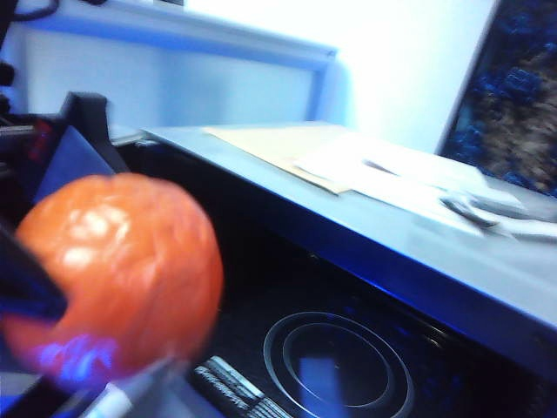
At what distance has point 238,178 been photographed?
267mm

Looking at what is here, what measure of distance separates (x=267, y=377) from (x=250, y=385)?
21mm

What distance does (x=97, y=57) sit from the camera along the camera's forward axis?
428 millimetres

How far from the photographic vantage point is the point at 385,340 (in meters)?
0.477

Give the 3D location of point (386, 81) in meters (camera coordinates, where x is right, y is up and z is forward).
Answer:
(0.201, 0.246, 0.773)

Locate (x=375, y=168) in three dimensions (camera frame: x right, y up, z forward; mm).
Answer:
(80, 34, 345)

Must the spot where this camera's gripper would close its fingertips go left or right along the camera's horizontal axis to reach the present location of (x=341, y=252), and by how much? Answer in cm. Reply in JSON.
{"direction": "right", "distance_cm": 4.4}

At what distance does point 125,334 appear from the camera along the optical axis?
0.120 m

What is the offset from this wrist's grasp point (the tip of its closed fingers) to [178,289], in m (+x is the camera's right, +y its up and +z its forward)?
(-0.026, 0.010, 0.036)

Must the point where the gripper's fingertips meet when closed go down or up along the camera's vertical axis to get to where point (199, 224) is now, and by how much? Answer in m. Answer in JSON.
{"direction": "up", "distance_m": 0.031}

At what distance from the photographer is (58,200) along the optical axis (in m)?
0.135

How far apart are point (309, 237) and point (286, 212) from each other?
21 mm

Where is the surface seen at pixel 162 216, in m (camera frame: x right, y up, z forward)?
(-0.043, -0.003, 0.139)

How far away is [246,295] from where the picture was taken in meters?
0.490

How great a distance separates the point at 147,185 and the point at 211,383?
27.7cm

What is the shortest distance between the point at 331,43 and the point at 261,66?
25.1 centimetres

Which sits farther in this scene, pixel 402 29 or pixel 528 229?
pixel 402 29

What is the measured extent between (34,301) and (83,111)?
0.333 ft

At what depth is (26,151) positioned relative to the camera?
190 mm

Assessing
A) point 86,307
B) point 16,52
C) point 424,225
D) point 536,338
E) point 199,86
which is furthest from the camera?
point 199,86

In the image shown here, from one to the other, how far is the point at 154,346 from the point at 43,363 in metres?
0.033

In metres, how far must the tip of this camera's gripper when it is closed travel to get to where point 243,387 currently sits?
0.307

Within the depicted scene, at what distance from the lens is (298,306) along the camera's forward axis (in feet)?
1.623

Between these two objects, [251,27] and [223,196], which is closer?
[223,196]

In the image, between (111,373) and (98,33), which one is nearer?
(111,373)

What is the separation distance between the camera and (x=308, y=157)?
336mm

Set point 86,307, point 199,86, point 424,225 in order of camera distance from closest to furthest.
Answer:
point 86,307
point 424,225
point 199,86
